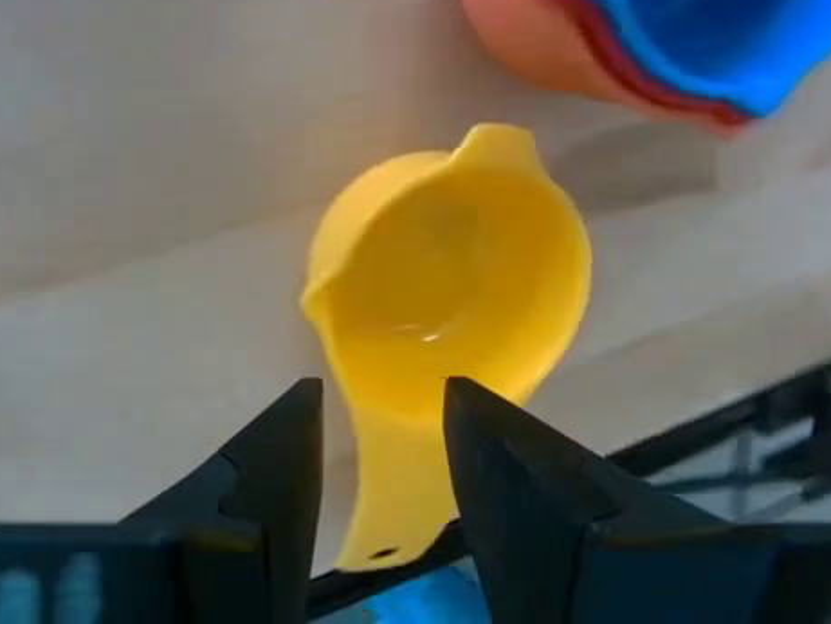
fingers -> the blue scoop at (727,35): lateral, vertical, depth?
Right: 76 millimeters, up: 68 millimeters, forward: 45 millimeters
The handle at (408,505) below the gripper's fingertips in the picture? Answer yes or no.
Yes
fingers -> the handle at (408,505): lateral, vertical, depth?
Right: 11 millimeters, down: 59 millimeters, forward: 45 millimeters
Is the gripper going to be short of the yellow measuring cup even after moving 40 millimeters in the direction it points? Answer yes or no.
Yes
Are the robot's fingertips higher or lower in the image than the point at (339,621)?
Higher
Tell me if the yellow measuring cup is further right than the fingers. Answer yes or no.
Yes
